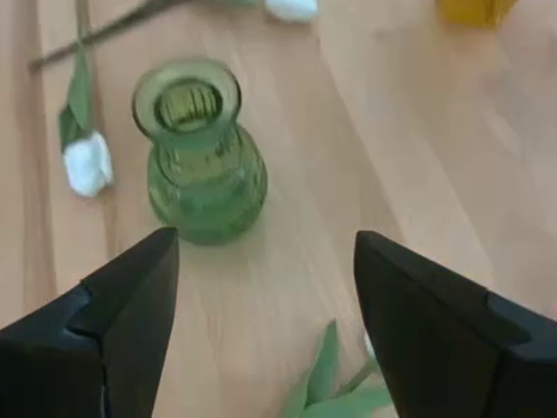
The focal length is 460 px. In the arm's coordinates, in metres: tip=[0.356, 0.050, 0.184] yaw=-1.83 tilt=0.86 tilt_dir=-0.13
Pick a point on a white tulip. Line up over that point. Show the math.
White tulip: at (86, 155)
Spot straight below the gripper: (289, 345)
Gap right in the picture ~ -0.138 m
Gap up in the picture ~ 0.127 m
Picture right, in the arm's axes = (cos(yaw), sin(yaw)) = (cos(-1.83), sin(-1.83)) = (-0.256, -0.967)
Picture up, in the arm's axes = (-sin(yaw), cos(yaw)) = (0.967, -0.256)
Move = gap right * picture right + gap up * picture up = -0.138 * (-0.256, -0.967) + 0.127 * (0.967, -0.256) = (0.158, 0.101) m
New position = tip + move = (0.356, 0.050) + (0.158, 0.101) = (0.514, 0.151) m
Distance to move = sqrt(0.158**2 + 0.101**2) = 0.188 m
Lined up to begin with (within 0.02 m)? 0.188 >= 0.02, so no
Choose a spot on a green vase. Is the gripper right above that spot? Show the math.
Green vase: at (207, 183)
Spot straight below the gripper: (289, 345)
Gap right in the picture ~ -0.038 m
Gap up in the picture ~ 0.072 m
Picture right, in the arm's axes = (cos(yaw), sin(yaw)) = (cos(-1.83), sin(-1.83)) = (-0.256, -0.967)
Picture up, in the arm's axes = (-sin(yaw), cos(yaw)) = (0.967, -0.256)
Move = gap right * picture right + gap up * picture up = -0.038 * (-0.256, -0.967) + 0.072 * (0.967, -0.256) = (0.079, 0.018) m
New position = tip + move = (0.356, 0.050) + (0.079, 0.018) = (0.435, 0.068) m
Distance to move = sqrt(0.079**2 + 0.018**2) = 0.081 m
Lined up (within 0.02 m)? 0.081 >= 0.02, so no
